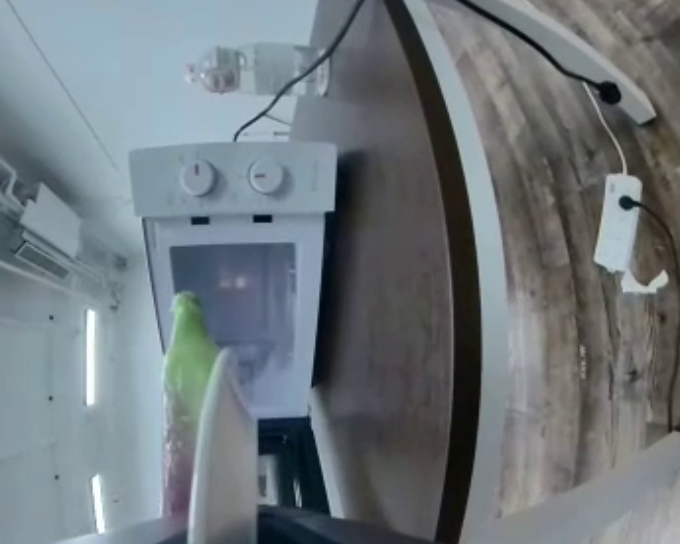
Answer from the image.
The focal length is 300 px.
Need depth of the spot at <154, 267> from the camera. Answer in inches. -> 14 in, roughly.
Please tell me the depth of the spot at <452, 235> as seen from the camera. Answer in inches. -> 8 in.
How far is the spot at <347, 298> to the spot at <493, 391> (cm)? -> Best guess: 20 cm.
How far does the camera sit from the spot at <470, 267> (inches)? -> The spot at <470, 267> sits about 8 in away.
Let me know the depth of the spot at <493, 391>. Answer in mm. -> The camera is 198 mm from the spot at <493, 391>.
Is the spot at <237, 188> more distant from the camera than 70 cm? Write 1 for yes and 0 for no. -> 0
